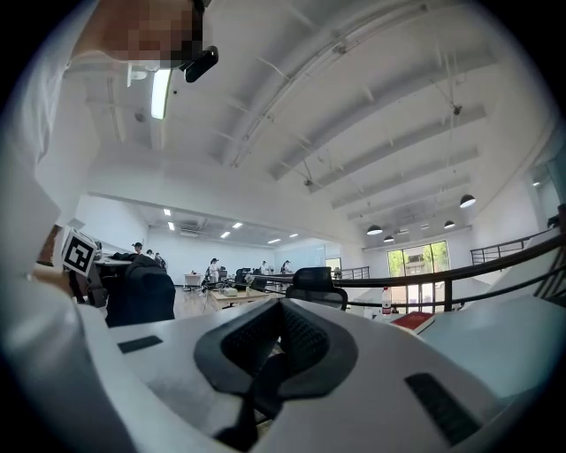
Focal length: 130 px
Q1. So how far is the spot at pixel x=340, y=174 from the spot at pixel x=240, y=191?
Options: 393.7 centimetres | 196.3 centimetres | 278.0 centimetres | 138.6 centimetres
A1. 278.0 centimetres

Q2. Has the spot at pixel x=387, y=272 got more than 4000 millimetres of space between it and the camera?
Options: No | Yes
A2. Yes

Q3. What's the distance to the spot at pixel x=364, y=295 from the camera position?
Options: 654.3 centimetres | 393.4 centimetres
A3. 654.3 centimetres

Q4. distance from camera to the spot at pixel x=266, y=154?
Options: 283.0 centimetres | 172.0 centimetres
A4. 283.0 centimetres

